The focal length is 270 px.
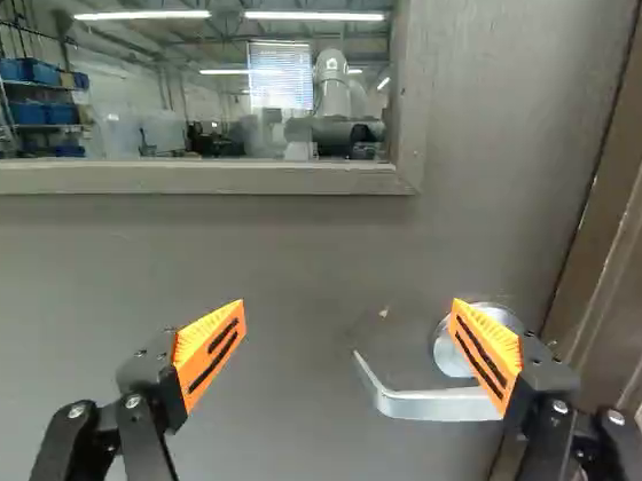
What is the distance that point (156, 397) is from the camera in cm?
11.3

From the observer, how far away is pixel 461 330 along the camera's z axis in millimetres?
160

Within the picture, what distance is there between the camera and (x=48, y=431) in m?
0.099

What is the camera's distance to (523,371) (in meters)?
0.108

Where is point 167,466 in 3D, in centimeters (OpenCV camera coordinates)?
(-4.8, 7.1, 8.7)

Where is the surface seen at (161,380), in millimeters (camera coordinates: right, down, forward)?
(-65, 57, 115)

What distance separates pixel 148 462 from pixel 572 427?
0.145m

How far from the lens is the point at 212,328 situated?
0.150 metres

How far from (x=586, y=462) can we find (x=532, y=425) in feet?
0.092

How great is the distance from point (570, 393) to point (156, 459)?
0.498 ft

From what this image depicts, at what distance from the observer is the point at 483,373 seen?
134 millimetres

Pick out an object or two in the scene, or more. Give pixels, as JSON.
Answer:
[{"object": "door", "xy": [275, 257]}, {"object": "lever", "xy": [437, 402]}]

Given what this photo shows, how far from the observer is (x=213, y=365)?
0.503 ft

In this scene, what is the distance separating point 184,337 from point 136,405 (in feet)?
0.123

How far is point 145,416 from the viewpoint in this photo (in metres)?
0.103
